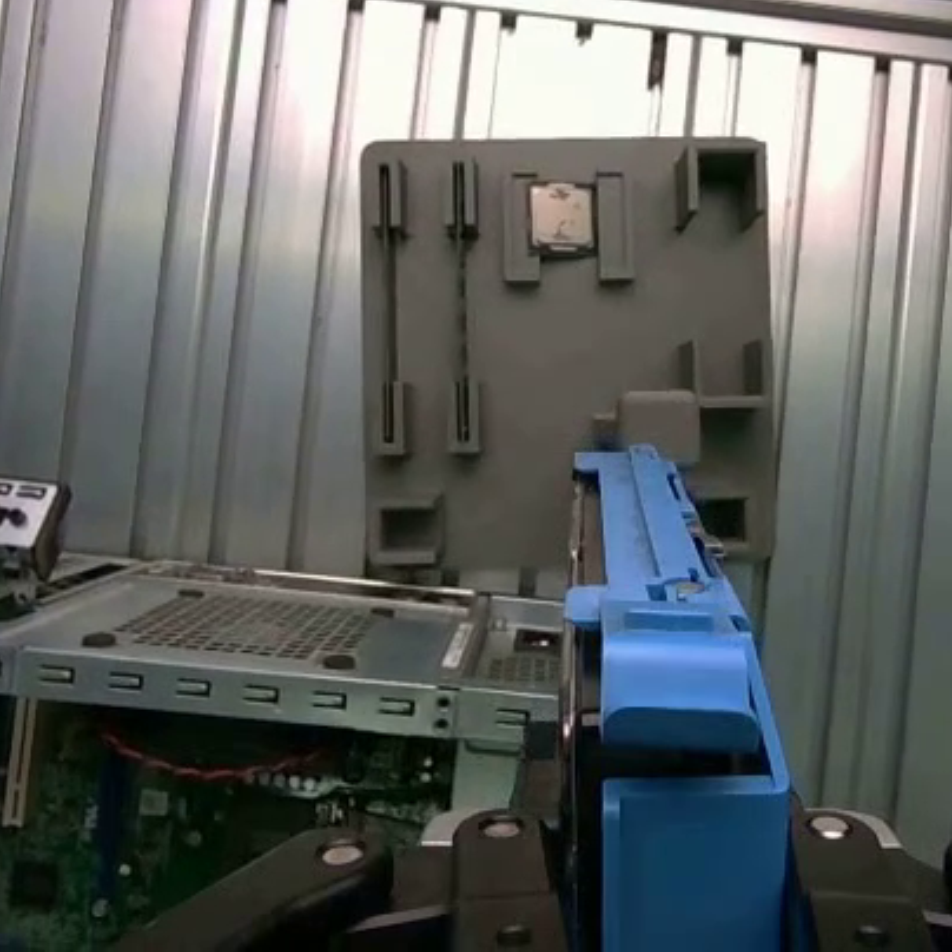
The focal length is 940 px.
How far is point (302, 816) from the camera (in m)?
0.450
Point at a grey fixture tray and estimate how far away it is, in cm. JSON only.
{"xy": [569, 293], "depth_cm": 47.4}
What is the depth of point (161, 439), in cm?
47.4
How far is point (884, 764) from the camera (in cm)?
48.5
